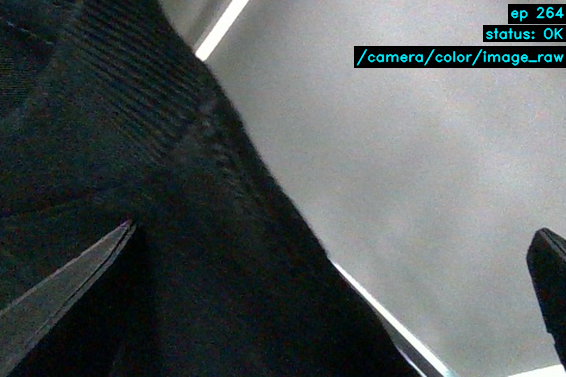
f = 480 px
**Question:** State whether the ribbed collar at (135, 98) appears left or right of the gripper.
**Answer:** left

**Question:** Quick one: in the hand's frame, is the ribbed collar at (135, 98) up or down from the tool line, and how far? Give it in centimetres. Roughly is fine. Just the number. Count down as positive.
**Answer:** -4

